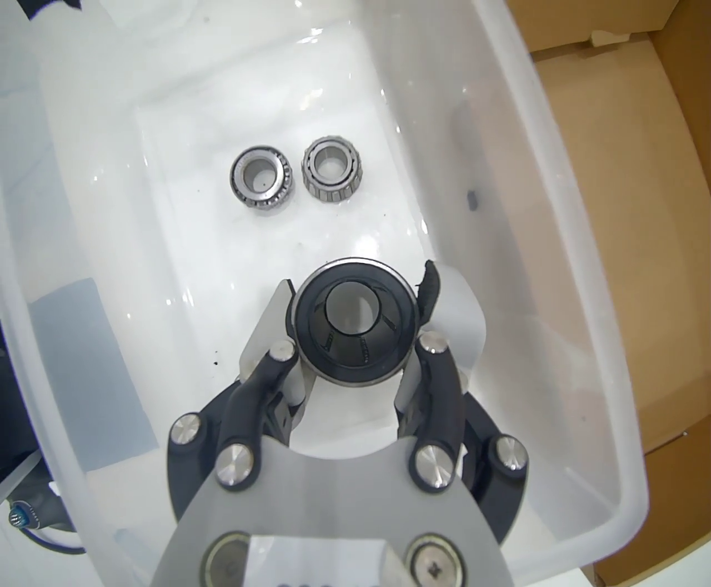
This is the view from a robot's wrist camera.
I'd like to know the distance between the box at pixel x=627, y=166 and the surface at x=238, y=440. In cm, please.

26.1 cm

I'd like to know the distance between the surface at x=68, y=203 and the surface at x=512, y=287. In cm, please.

28.5 cm

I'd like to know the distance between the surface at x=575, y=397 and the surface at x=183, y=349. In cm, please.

21.2 cm

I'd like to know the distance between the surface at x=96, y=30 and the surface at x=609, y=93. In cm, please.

31.4 cm

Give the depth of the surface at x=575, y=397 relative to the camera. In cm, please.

9.1 cm

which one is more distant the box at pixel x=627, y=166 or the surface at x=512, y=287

The box at pixel x=627, y=166

